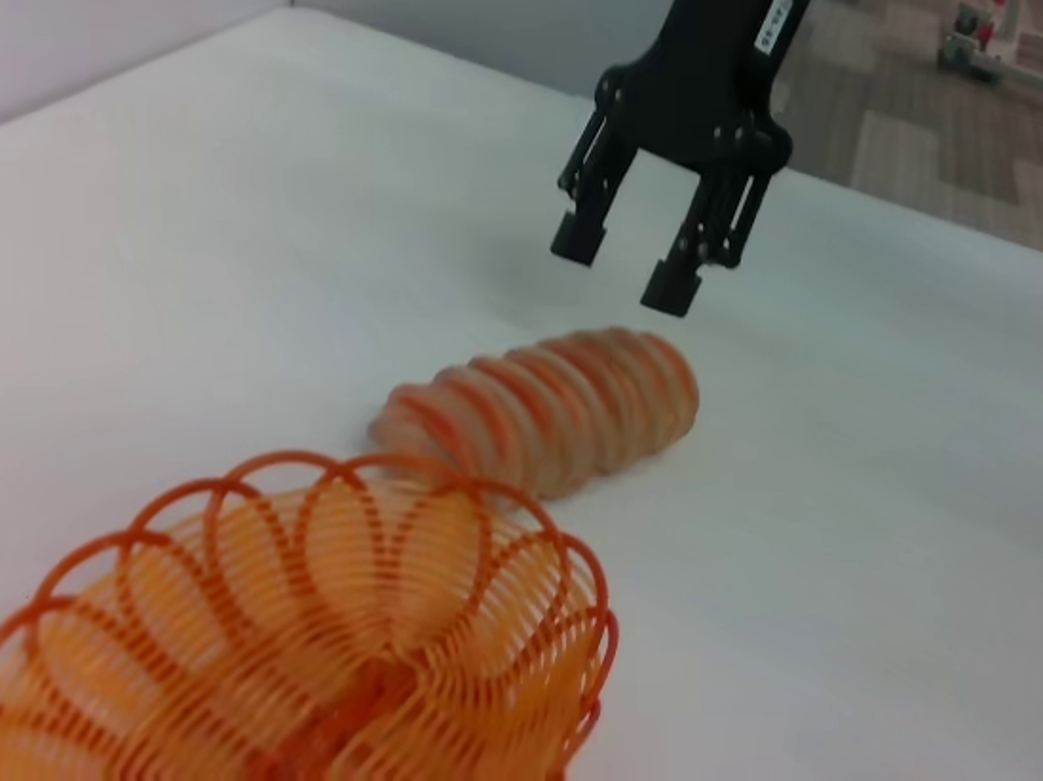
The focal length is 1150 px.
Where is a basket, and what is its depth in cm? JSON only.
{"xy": [361, 624], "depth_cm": 33.6}
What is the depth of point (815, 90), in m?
2.998
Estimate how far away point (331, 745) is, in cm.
30.1
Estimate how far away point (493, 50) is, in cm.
83.7
